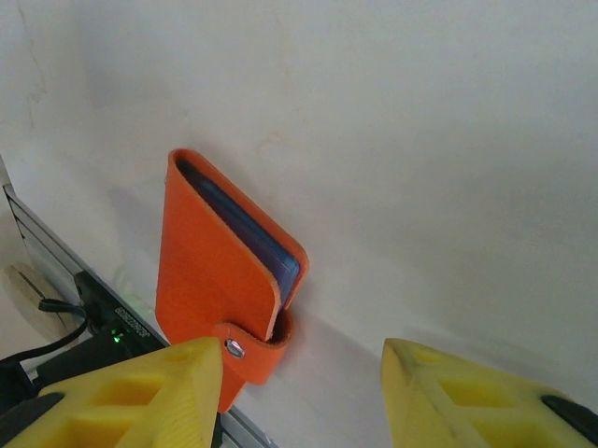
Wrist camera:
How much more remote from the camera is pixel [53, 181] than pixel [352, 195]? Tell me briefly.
Looks like 20.3 cm.
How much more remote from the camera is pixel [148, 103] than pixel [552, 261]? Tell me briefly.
Looks like 8.4 cm.
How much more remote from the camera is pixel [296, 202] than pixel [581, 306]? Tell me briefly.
Looks like 4.5 cm.
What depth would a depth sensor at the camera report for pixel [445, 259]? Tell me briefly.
Roughly 9.4 cm.
